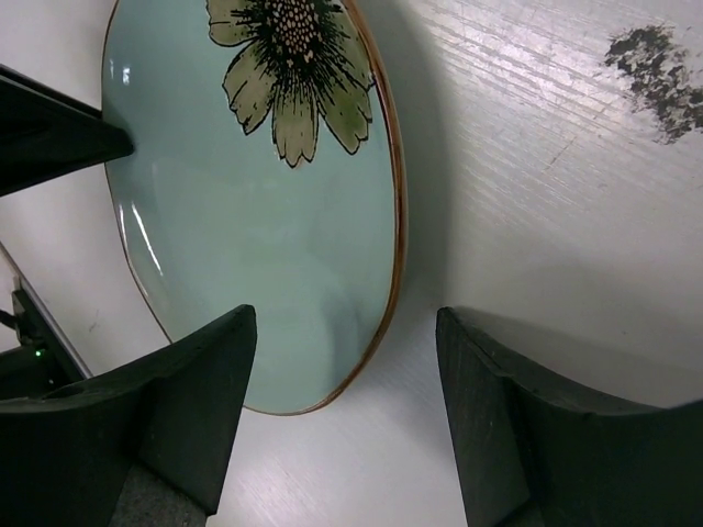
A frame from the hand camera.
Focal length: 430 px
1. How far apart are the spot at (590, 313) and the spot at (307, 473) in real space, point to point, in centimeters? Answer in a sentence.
A string stretched from the spot at (590, 313) to the spot at (307, 473) would measure 17cm.
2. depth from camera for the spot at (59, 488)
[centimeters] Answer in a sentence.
Relative to the camera, the spot at (59, 488) sits at a depth of 6cm.
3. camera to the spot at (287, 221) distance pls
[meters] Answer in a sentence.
The spot at (287, 221) lies at roughly 0.18m from the camera.
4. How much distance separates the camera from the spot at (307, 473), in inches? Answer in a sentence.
The spot at (307, 473) sits 9in from the camera.
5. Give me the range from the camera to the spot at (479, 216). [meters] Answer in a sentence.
From the viewpoint of this photo, the spot at (479, 216) is 0.13m away.
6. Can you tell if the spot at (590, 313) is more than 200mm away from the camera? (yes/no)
no
